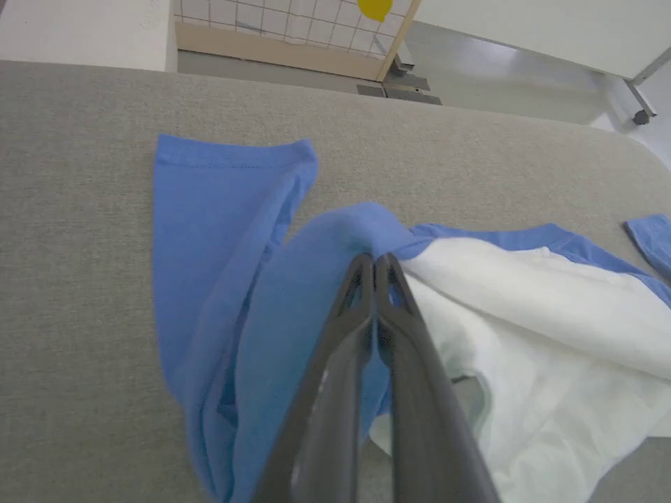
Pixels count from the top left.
straight-line distance the spot at (221, 272) to the spot at (479, 59) (inches): 49
the spot at (221, 272) distance to camera (inches): 8
the spot at (479, 59) camera range (inches): 43
greater camera distance (the spot at (216, 332), the spot at (635, 99)): spot at (635, 99)
depth at the spot at (143, 362) (inches): 7
the spot at (576, 195) depth estimate (inches): 13
